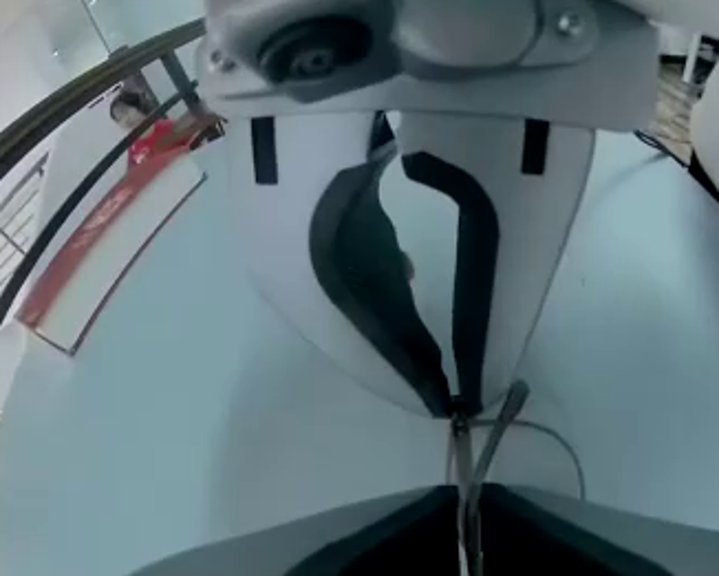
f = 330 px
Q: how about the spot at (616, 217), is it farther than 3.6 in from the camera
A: Yes
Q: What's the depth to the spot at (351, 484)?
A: ~14.1 cm
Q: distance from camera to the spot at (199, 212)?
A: ~38.8 cm
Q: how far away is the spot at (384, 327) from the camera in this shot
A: ~12.1 cm
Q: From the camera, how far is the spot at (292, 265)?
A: ~11.7 cm
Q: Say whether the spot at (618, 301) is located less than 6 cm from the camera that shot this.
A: No
